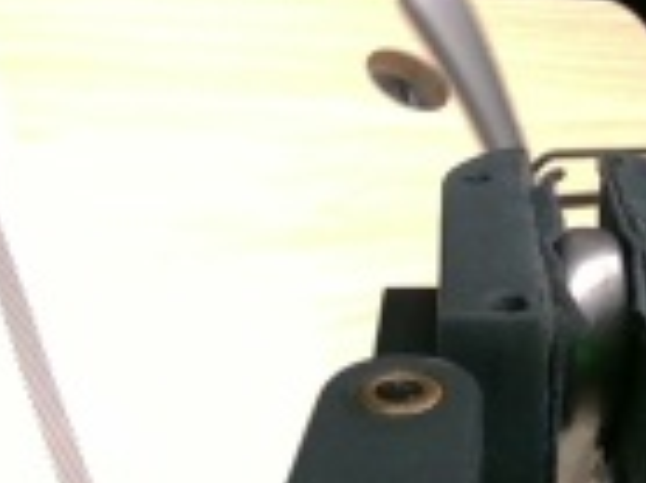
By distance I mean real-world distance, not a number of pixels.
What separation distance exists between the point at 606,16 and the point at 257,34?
28.7 cm

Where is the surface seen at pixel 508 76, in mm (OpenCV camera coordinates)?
(112, -98, 590)

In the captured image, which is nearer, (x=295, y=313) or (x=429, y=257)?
(x=295, y=313)

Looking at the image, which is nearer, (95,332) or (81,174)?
(95,332)

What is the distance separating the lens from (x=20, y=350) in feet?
1.192

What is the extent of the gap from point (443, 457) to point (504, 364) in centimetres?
1.6

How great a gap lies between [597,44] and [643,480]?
61.3cm

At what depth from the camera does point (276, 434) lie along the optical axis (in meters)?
0.376

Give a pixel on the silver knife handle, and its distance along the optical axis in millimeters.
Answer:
(583,276), 92 millimeters

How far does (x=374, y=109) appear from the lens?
1.715ft

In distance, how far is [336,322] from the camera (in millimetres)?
419

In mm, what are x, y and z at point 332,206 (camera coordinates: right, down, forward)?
(6, -16, 463)

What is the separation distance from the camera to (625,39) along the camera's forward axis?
0.674 meters

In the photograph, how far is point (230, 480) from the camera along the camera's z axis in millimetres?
358

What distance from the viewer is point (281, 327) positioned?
40.8 centimetres

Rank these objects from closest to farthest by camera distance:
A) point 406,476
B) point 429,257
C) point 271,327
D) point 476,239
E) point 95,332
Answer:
point 406,476
point 476,239
point 95,332
point 271,327
point 429,257

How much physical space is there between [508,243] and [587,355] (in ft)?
0.041

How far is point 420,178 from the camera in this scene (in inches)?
19.63
